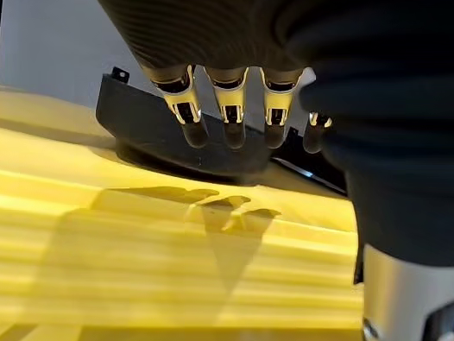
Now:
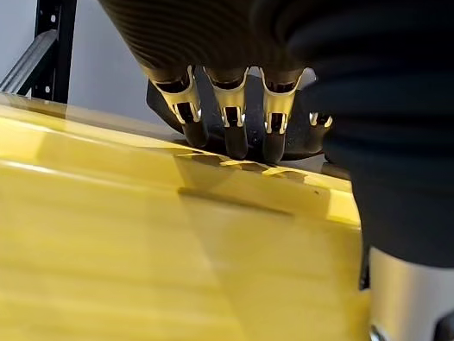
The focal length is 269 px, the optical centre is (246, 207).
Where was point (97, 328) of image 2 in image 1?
[92, 294]
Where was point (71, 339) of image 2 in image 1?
[75, 301]
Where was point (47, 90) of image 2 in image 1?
out of view
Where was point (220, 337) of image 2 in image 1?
[170, 295]
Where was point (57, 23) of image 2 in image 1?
out of view
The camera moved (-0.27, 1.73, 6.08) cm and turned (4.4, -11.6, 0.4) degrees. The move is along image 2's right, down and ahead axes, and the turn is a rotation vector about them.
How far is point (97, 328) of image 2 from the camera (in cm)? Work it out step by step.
Match in image 1: (92, 294)
Lens distortion: small
Without the rotation = (92, 294) rotated by (-4.4, 11.6, -0.4) degrees = (155, 309)
Parallax in x = 155 - 97 = 58 px
Pixels from centre = 155 - 246 = -91 px
Depth = (focal length * move right - pixels from centre * move ahead) / parallax = (269 * (-0.27) - (-91) * 6.08) / 58 = (-72.63 - (-553.28)) / 58 = 480.65 / 58 = 8.3 cm
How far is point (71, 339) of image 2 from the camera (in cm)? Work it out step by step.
Match in image 1: (75, 301)
Lens distortion: small
Without the rotation = (75, 301) rotated by (-4.4, 11.6, -0.4) degrees = (141, 315)
Parallax in x = 141 - 71 = 70 px
Pixels from centre = 141 - 246 = -105 px
Depth = (focal length * move right - pixels from centre * move ahead) / parallax = (269 * (-0.27) - (-105) * 6.08) / 70 = (-72.63 - (-638.4)) / 70 = 565.77 / 70 = 8.1 cm
